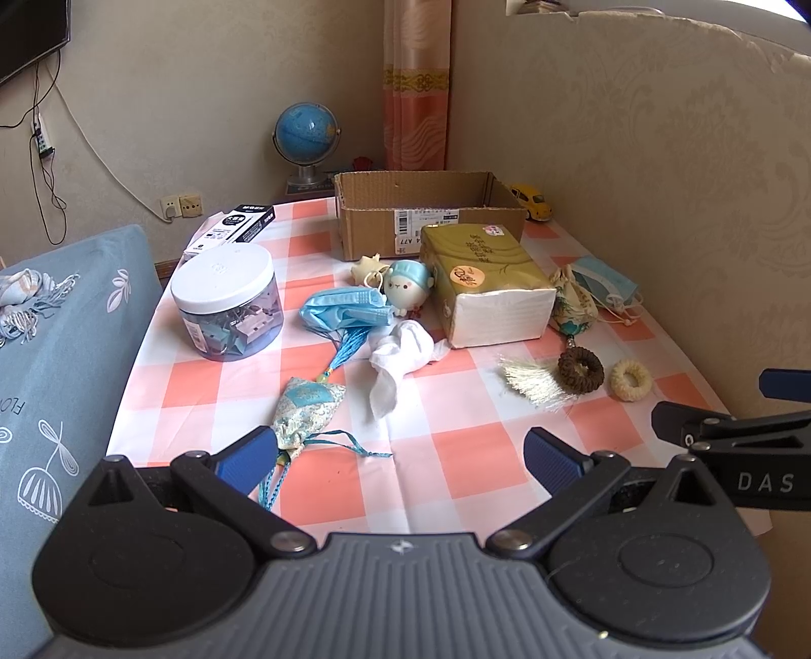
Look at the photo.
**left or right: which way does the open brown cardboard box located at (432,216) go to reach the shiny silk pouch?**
left

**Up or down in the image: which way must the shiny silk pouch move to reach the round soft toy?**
up

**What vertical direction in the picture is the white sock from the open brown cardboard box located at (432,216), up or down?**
down

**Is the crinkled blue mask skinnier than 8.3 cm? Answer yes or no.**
yes

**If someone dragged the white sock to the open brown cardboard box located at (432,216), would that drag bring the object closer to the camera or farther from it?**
farther

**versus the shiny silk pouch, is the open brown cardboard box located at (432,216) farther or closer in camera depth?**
farther

